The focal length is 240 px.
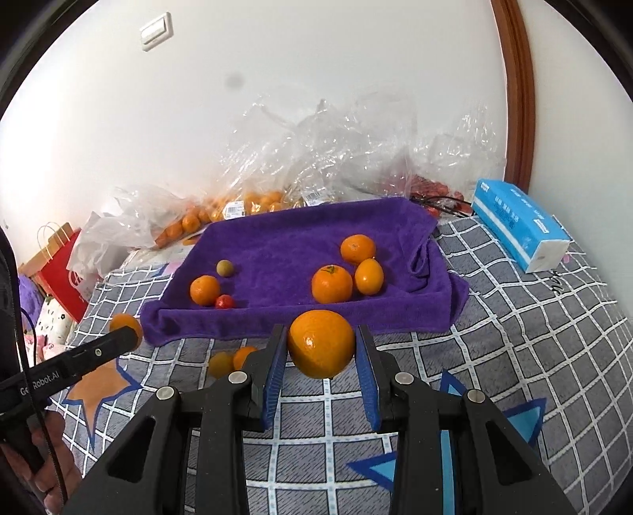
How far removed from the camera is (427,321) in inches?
8.12

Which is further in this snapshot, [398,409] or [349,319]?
[349,319]

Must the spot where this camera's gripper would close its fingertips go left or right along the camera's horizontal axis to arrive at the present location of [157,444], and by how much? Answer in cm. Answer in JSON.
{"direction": "left", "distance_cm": 4.3}

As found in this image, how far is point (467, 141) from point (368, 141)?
0.695ft

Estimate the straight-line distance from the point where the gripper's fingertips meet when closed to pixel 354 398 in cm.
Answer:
8.8

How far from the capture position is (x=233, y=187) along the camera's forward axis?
0.436 metres

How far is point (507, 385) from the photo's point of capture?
14.3 centimetres

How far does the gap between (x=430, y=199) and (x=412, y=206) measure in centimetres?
6.7

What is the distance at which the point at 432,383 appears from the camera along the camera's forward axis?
173mm

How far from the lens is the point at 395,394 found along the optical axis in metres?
0.070

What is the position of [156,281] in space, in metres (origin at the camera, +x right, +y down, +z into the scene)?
(-0.280, 0.019, 0.350)

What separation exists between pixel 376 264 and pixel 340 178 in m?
0.184

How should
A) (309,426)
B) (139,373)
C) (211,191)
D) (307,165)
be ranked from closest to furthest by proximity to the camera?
(309,426), (139,373), (307,165), (211,191)

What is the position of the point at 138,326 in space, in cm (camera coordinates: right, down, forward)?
(-14.6, 4.5, 15.2)

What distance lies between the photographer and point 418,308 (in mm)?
204

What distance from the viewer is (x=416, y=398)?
63mm

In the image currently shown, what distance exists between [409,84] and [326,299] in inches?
17.92

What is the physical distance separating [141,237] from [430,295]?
50.4 centimetres

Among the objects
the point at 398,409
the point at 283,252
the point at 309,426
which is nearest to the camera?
the point at 398,409

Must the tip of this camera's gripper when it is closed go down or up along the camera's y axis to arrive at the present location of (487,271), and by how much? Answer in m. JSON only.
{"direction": "up", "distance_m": 0.034}

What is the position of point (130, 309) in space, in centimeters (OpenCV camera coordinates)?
(-31.4, 6.4, 30.9)

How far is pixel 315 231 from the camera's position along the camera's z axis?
0.371m

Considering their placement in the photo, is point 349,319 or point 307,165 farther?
point 307,165

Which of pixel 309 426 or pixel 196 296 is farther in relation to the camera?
pixel 196 296

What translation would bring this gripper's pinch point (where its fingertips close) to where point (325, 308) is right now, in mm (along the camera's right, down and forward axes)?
(3, -2, 84)

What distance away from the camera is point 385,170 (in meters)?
0.346

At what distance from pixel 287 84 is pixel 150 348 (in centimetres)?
50.5
